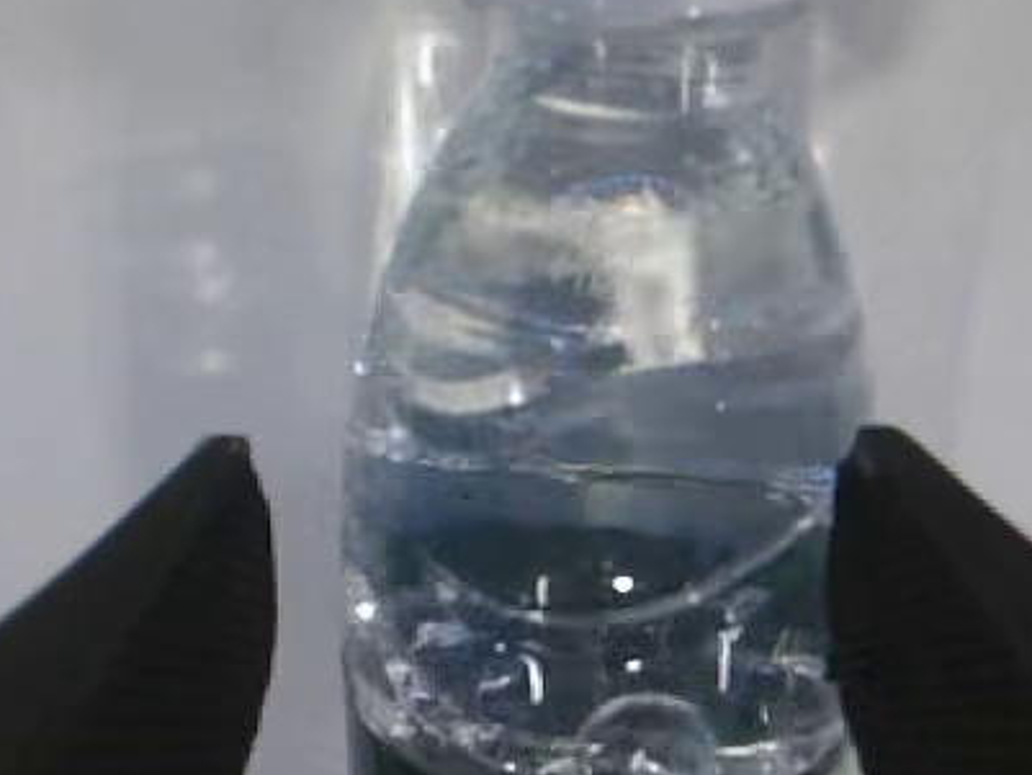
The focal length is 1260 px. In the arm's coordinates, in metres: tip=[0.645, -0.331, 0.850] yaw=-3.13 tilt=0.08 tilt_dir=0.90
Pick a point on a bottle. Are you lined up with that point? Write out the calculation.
Bottle: pixel (598, 683)
Going straight down, the gripper lands at: (556, 222)
Error right in the picture ≈ 0.006 m
Error up in the picture ≈ -0.020 m
Picture right, in the arm's axes = (cos(yaw), sin(yaw)) = (cos(-3.13), sin(-3.13)) = (-1.000, -0.012)
Picture up, in the arm's axes = (-sin(yaw), cos(yaw)) = (0.012, -1.000)
Move = error right × picture right + error up × picture up = 0.006 × (-1.000, -0.012) + (-0.020) × (0.012, -1.000) = (-0.006, 0.020) m
Goal = tip + move = (0.645, -0.331) + (-0.006, 0.020) = (0.639, -0.311) m
Length of the move = √((-0.006)² + 0.020²) = 0.021 m
Lined up (within 0.02 m)? 0.021 ≥ 0.02, so no
